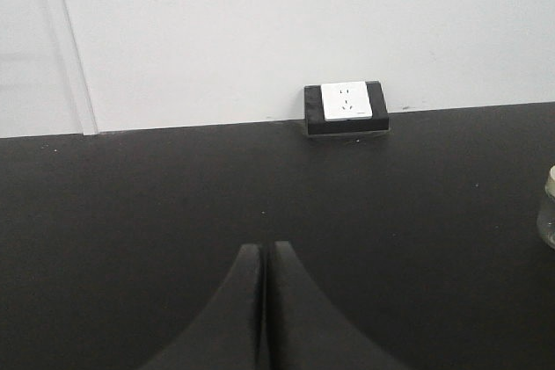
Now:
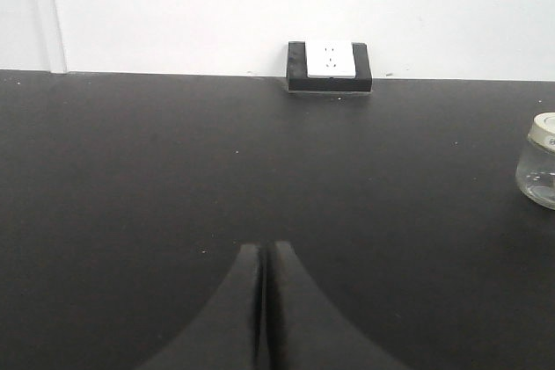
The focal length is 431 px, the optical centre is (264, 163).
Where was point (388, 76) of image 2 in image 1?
[405, 109]
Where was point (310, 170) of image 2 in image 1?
[333, 228]
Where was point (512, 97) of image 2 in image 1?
[532, 123]
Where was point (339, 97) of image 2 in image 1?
[357, 139]
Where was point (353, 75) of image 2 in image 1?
[369, 115]
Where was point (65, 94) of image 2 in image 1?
[98, 158]
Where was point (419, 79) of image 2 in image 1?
[436, 110]
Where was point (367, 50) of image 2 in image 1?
[381, 88]
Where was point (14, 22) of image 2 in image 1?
[47, 92]
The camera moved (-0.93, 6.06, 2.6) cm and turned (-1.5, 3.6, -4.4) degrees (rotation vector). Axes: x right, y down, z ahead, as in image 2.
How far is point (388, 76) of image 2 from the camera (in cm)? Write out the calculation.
In image 1: (405, 109)
Lens distortion: small
With the camera's turn undone = (405, 109) rotated by (1.5, -3.6, 4.4) degrees = (380, 108)
Disparity in y = 108 − 76 = 32 px
Pixels from centre = 108 − 163 = -55 px
Depth = (focal length × move down − pixels from centre × move ahead) ÷ disparity = (431 × 6.06 − (-55) × 2.6) ÷ 32 = (2611.86 − (-143)) ÷ 32 = 2754.86 ÷ 32 = 86.1 cm
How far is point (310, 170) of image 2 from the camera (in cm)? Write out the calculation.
In image 1: (333, 228)
Lens distortion: small
With the camera's turn undone = (333, 228) rotated by (1.5, -3.6, 4.4) degrees = (301, 220)
Disparity in y = 220 − 170 = 50 px
Pixels from centre = 220 − 163 = 57 px
Depth = (focal length × move down − pixels from centre × move ahead) ÷ disparity = (431 × 6.06 − 57 × 2.6) ÷ 50 = (2611.86 − 148.2) ÷ 50 = 2463.66 ÷ 50 = 49.3 cm
